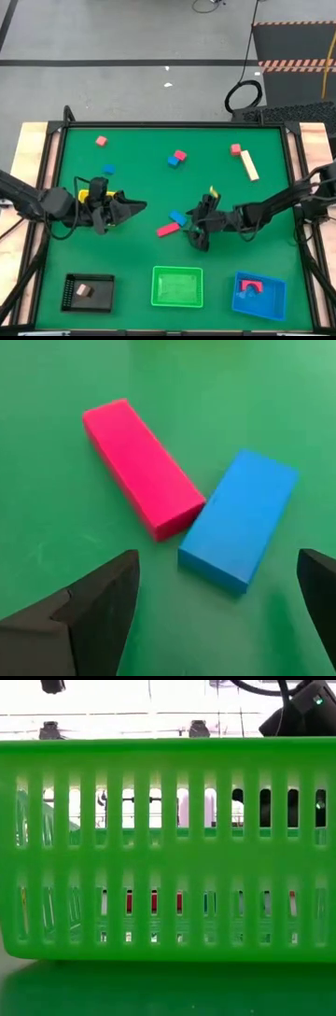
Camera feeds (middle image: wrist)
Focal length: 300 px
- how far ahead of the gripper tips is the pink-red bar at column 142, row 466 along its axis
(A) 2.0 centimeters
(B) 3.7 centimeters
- (B) 3.7 centimeters
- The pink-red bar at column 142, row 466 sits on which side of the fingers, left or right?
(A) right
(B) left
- (B) left
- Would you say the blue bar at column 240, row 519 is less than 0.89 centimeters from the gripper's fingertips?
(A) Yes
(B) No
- (B) No
